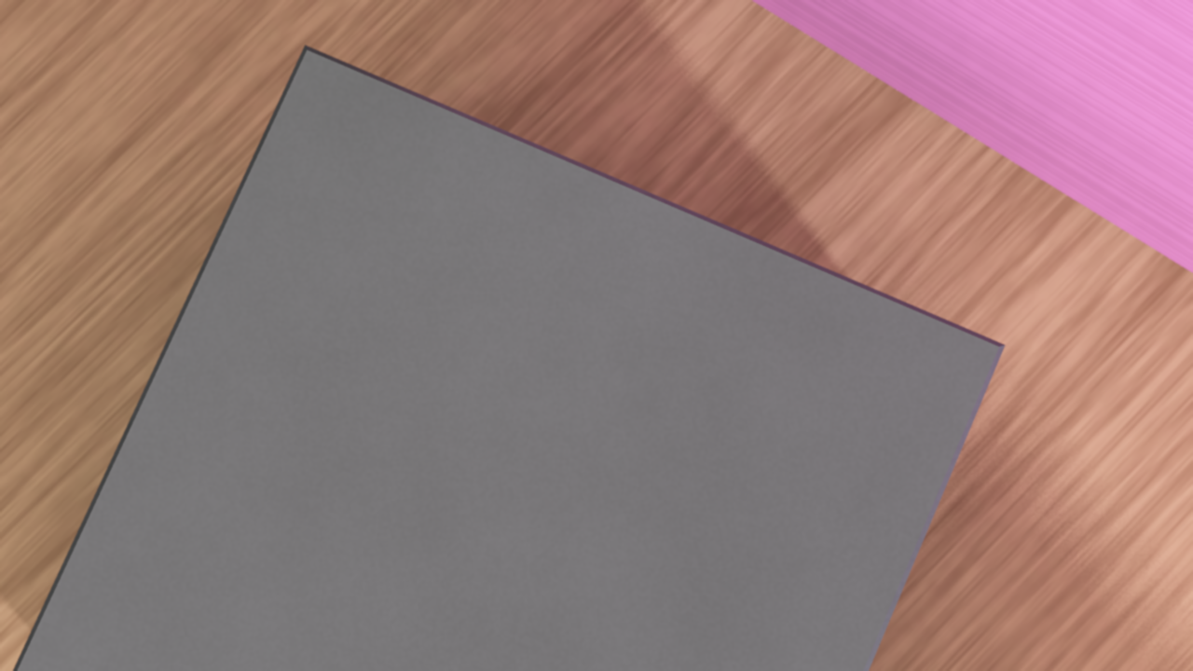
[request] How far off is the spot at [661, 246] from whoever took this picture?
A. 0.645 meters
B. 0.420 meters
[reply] B
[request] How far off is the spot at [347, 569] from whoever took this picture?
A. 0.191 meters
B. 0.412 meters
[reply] B
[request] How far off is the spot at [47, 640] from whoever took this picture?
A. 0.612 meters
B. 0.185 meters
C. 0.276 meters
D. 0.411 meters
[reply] D
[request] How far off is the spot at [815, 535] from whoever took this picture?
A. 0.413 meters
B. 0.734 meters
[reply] A
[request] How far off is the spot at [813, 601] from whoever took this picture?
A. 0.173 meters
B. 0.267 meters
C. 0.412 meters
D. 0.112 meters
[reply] C
